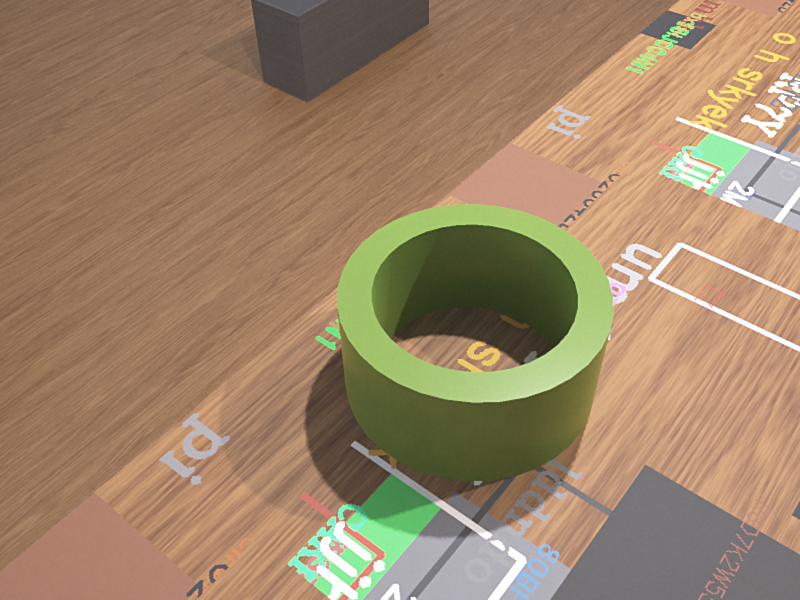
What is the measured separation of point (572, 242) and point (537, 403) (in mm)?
77

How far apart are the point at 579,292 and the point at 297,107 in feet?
5.972

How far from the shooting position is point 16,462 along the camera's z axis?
134.9 centimetres

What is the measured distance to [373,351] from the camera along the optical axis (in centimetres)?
29.1

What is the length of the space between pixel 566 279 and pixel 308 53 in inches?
69.63

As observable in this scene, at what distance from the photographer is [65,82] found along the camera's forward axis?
214.1 centimetres

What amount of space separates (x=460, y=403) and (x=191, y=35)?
7.333ft

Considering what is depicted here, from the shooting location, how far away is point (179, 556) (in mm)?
291

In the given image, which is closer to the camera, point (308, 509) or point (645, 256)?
point (308, 509)

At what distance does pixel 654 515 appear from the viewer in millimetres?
299

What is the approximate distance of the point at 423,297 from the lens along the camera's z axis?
360 millimetres

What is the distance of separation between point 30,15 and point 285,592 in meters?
2.513

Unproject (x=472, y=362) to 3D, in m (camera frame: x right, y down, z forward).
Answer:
(0.030, 0.026, 0.349)

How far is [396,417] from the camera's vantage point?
0.296 meters

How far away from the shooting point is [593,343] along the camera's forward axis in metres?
0.292

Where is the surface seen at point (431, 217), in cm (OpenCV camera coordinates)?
(1.3, -3.3, 34.0)

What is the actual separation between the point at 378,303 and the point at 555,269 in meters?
0.070

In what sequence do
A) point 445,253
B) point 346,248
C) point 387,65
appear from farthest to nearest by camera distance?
1. point 387,65
2. point 346,248
3. point 445,253

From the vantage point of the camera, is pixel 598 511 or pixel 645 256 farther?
pixel 645 256

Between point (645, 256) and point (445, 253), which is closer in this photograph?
point (445, 253)

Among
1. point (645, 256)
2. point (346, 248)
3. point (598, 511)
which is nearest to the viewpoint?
point (598, 511)

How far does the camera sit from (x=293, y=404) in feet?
1.102

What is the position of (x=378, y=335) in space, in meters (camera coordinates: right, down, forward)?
(-0.008, 0.013, 0.296)
